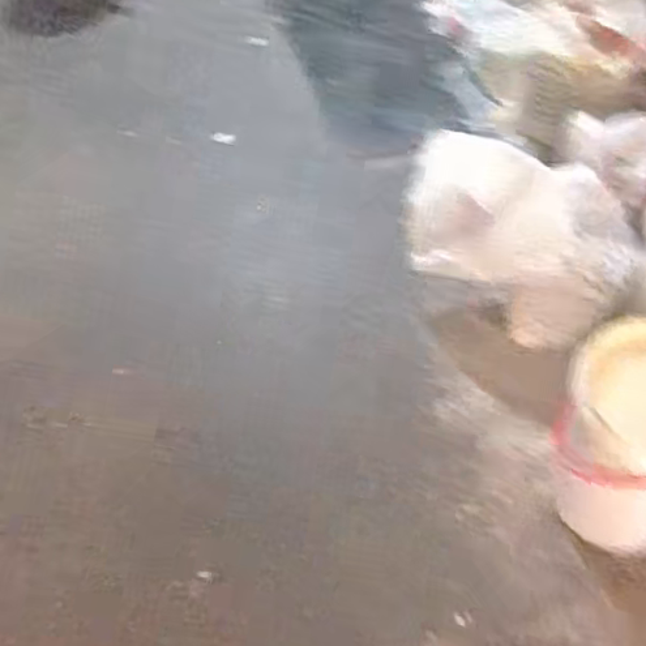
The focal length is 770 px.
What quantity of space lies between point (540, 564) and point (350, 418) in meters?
0.550

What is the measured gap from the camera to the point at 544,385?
170.5cm

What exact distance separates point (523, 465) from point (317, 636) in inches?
21.05

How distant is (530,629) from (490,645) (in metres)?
0.078

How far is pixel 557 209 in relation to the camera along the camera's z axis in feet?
5.447

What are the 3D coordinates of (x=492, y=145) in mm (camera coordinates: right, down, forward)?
(392, -409, 1773)

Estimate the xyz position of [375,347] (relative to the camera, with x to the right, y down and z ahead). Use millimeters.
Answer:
(128, 61, 1881)

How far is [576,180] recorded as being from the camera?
64.75 inches

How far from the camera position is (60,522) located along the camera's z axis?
5.344 feet

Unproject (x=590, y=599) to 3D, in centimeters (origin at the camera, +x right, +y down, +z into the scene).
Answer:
(48.6, 50.2, 138.6)

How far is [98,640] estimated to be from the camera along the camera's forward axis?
142.0 centimetres

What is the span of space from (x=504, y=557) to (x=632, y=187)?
0.893 m

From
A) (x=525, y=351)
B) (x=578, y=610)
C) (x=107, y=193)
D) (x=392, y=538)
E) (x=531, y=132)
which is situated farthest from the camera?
(x=107, y=193)

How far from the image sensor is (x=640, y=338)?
1382 millimetres

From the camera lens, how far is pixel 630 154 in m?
1.741

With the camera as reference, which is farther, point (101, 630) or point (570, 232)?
point (570, 232)

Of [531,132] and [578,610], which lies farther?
[531,132]

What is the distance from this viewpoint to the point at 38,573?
5.010 ft

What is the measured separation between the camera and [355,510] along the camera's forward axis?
5.161 ft

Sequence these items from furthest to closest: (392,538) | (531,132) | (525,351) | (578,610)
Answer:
(531,132) > (525,351) > (392,538) > (578,610)

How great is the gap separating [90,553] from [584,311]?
114.0 cm

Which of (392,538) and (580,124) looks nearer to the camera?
(392,538)

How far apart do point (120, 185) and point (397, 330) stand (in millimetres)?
1402
